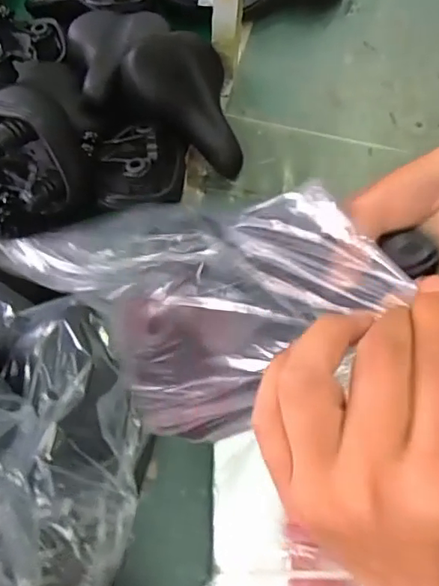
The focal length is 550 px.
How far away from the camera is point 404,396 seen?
0.22m

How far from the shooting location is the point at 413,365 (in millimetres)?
226

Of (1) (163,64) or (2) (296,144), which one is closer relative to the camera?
(1) (163,64)

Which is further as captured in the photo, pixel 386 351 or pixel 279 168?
pixel 279 168

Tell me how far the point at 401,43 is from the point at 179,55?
0.43m

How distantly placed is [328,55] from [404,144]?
8.80 inches

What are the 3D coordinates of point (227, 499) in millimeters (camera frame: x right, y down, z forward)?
(6, 223, 667)

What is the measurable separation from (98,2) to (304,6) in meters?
0.38

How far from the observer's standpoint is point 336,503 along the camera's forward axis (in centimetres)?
23.0

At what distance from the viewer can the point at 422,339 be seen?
23.2 centimetres

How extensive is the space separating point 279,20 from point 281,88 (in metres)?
0.15

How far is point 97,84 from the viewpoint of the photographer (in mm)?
785

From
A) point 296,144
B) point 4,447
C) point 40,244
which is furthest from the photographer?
point 296,144

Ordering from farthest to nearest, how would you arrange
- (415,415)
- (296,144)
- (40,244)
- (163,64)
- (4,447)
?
(296,144) > (163,64) > (4,447) > (40,244) > (415,415)

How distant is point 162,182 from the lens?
2.561 ft

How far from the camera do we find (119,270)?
1.284 feet

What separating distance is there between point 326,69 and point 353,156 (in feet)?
0.62

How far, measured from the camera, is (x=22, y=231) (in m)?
0.75

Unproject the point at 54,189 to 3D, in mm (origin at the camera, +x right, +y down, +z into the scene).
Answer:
(-229, -144, 732)

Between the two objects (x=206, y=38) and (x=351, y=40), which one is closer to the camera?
(x=206, y=38)

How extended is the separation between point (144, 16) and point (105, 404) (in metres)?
0.67

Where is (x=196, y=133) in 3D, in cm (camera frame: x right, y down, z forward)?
(-3.5, -24.9, 82.2)

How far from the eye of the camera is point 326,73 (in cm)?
94.0
